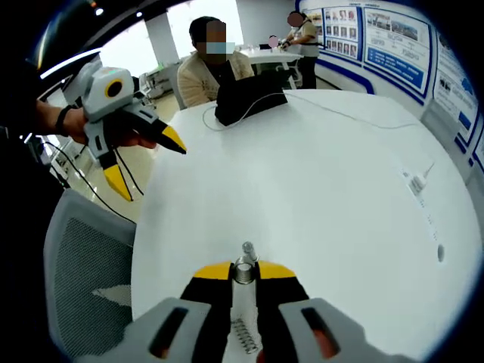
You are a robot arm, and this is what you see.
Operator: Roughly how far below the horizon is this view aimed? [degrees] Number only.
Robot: 51
